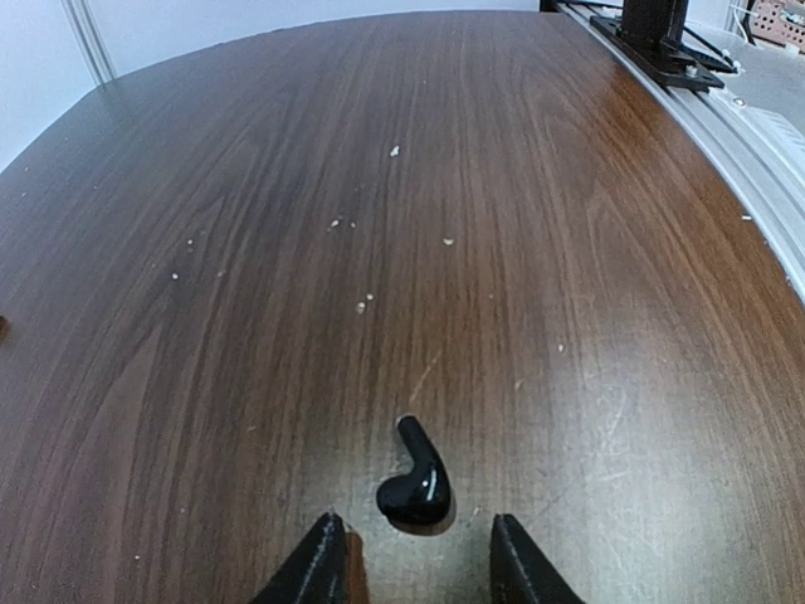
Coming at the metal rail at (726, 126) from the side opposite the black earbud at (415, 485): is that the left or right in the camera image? Right.
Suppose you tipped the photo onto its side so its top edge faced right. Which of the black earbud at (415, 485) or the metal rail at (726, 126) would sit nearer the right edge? The metal rail.
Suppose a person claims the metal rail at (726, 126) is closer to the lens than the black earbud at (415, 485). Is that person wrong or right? Wrong.
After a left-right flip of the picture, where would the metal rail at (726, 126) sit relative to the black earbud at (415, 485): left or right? Left.
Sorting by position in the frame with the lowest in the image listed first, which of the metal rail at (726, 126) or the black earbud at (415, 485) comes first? The black earbud.
